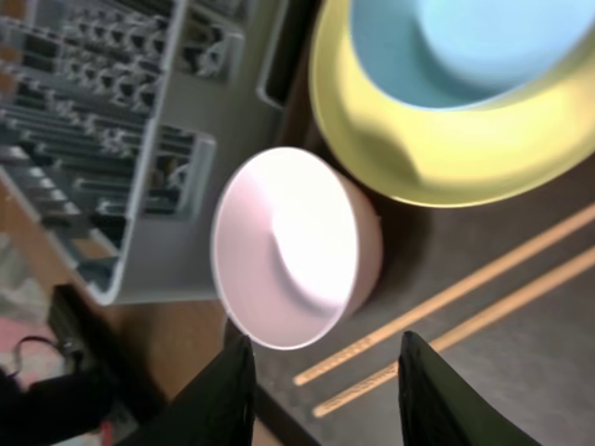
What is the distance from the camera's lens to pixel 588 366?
0.173 meters

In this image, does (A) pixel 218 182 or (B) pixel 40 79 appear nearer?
(A) pixel 218 182

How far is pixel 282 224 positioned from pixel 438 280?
12.0 centimetres

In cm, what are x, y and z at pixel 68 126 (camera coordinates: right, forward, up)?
(-29.4, 53.0, 12.4)

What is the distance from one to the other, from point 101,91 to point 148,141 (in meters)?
0.308

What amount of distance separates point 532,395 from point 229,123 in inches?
9.31

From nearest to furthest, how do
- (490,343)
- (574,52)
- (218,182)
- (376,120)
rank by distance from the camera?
(574,52) → (490,343) → (376,120) → (218,182)

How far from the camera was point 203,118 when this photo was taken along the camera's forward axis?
263 millimetres

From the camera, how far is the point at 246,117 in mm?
281

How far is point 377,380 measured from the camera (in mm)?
244

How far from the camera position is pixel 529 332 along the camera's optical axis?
0.190 metres

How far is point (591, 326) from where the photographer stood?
0.173m

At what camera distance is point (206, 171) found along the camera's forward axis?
279 millimetres

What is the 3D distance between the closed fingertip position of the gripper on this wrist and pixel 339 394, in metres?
0.188

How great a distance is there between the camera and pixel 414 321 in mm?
230

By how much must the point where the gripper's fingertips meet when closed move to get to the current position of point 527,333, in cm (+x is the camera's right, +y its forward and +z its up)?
(10.8, 9.5, -2.0)

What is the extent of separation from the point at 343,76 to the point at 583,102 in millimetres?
140

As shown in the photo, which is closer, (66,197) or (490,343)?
(490,343)

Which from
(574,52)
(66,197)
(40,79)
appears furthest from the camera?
(40,79)

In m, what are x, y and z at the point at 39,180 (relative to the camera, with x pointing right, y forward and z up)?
(-0.288, 0.462, 0.048)

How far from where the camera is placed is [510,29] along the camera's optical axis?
0.197 metres

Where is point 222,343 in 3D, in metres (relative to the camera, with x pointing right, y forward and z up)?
(-0.060, 0.326, -0.097)

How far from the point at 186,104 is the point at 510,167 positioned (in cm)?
18.9

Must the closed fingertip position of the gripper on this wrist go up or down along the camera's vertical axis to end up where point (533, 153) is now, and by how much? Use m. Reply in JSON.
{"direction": "up", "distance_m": 0.068}

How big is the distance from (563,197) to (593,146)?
0.031m

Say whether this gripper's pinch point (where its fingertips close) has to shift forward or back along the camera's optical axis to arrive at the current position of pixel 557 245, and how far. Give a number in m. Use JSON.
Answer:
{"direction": "forward", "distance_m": 0.087}
